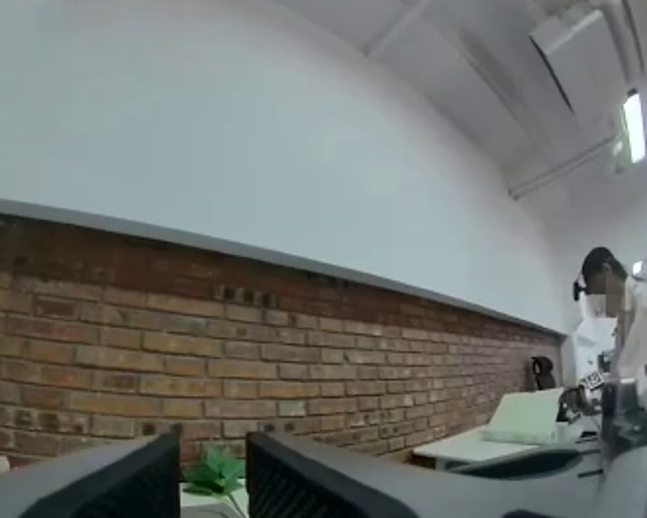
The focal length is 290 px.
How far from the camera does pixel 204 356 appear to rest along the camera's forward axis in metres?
0.759

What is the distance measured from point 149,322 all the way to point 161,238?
0.239m

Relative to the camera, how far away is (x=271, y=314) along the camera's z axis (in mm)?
961

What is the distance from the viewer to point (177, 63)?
0.869m

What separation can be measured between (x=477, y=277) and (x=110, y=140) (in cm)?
194.7

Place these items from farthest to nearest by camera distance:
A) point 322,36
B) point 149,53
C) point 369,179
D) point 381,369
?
point 322,36, point 369,179, point 381,369, point 149,53

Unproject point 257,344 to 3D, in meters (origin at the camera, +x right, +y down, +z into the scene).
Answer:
(-0.196, 0.269, 0.889)

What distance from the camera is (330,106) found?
1.364 metres

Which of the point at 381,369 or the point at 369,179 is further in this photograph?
the point at 369,179

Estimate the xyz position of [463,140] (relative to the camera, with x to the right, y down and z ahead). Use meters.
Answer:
(1.327, -1.077, 2.756)

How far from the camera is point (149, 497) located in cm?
6.5

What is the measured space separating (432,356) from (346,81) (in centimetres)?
151.5

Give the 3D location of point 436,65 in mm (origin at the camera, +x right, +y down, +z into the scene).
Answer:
(970, -1502, 2251)

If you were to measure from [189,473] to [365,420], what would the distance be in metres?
0.719

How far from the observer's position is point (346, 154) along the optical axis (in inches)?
50.53

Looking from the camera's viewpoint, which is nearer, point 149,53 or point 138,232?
point 138,232

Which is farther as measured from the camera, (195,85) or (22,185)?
(195,85)

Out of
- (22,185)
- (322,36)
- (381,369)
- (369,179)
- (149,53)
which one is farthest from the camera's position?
(322,36)

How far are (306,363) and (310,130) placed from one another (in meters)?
0.897

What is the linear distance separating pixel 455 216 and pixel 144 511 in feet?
6.662

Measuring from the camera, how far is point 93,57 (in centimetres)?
65.8

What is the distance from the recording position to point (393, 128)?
67.94 inches

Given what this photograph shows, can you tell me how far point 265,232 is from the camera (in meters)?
0.864
